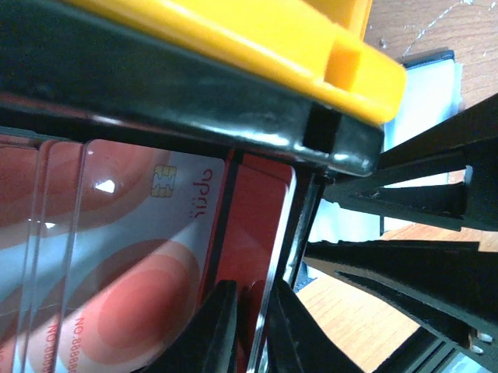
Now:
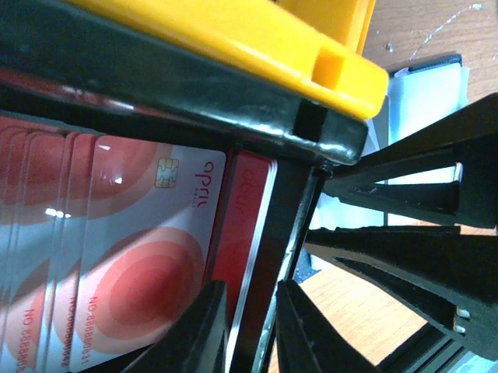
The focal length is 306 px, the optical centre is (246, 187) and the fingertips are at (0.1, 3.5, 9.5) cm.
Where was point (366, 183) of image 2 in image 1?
[369, 187]
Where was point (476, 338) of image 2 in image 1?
[493, 358]
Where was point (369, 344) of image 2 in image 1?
[366, 350]
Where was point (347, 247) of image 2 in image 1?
[352, 263]
